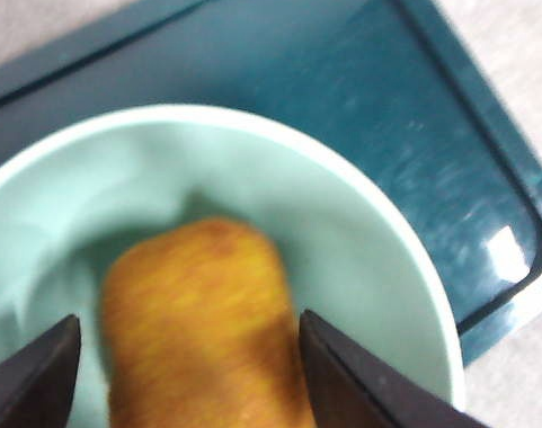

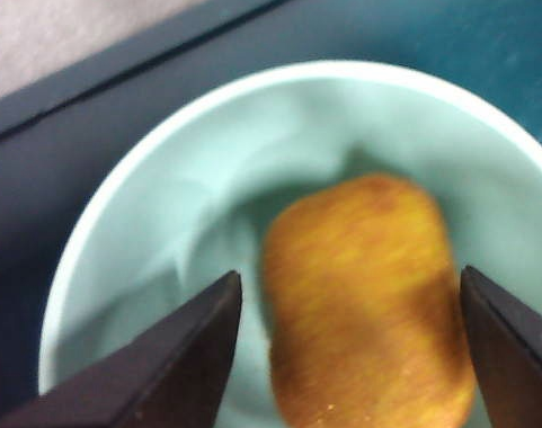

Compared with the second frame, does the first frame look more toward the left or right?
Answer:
Right
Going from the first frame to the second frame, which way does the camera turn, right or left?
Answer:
Left
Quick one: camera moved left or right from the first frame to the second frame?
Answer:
Left
